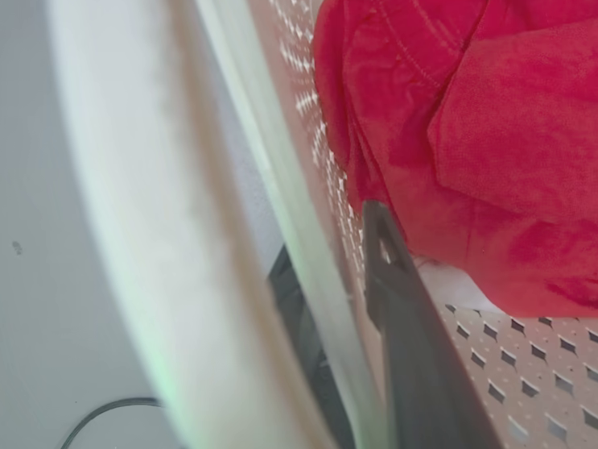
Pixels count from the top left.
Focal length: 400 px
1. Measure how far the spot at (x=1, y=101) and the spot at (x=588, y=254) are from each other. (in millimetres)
Close to 300 millimetres.
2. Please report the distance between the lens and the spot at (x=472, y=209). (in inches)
About 6.5 inches from the camera.
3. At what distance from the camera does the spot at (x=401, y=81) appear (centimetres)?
Its depth is about 16.5 centimetres.
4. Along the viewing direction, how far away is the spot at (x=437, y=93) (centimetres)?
I'd estimate 15.7 centimetres.
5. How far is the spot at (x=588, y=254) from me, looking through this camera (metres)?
The spot at (x=588, y=254) sits about 0.150 metres away.
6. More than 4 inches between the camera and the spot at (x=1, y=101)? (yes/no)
yes
